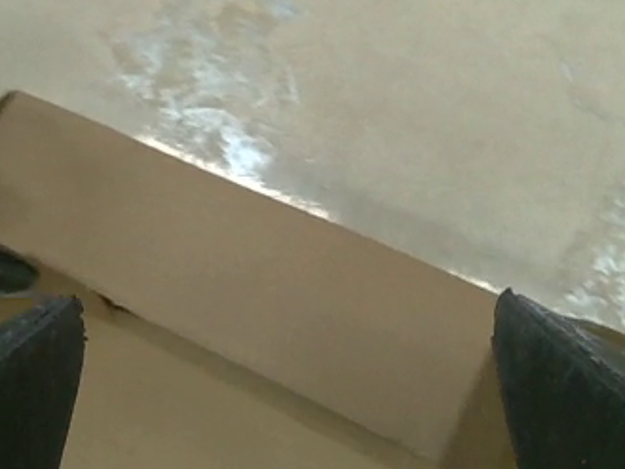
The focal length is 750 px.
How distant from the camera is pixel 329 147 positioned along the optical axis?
12.53 inches

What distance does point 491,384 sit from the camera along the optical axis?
0.198m

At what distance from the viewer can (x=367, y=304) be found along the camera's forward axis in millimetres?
205

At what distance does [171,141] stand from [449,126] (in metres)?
0.123

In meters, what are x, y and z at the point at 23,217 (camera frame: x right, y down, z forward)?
(-0.088, -0.005, 0.225)

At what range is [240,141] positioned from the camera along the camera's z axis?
1.076 feet

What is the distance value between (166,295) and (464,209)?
5.52 inches

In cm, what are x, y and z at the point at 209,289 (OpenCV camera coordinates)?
(-2.8, 1.5, 20.6)

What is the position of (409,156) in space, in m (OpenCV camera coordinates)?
(0.040, -0.032, 0.310)

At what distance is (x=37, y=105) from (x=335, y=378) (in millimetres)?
132

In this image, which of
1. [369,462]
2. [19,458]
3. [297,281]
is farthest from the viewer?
[369,462]

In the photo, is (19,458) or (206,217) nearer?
(19,458)

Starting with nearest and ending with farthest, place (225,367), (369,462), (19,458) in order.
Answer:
(19,458) < (369,462) < (225,367)

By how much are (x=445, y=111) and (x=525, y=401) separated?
19.9 centimetres

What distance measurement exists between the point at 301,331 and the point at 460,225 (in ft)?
0.386

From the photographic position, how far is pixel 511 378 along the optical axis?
13.7 cm

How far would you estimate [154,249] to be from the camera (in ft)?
0.698

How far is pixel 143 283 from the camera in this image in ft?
0.684

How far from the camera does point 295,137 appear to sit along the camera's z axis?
0.323m

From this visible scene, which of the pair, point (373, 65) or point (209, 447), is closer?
point (209, 447)

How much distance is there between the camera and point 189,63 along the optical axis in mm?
342

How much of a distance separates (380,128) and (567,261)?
92 millimetres
